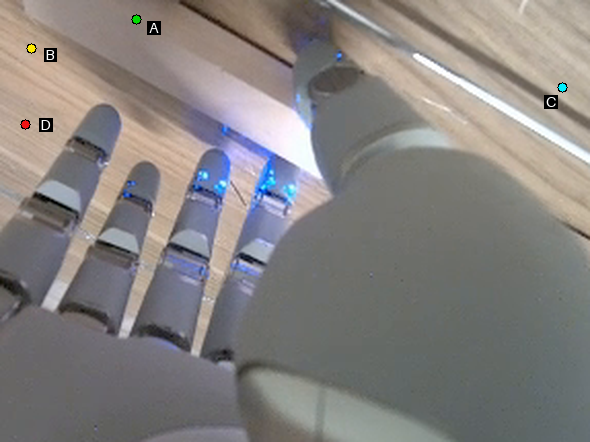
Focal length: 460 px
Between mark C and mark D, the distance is 24.2 cm.
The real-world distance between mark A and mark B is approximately 7.5 cm.
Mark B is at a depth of 17.9 cm.
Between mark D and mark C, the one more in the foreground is mark C.
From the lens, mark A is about 13.9 cm away.
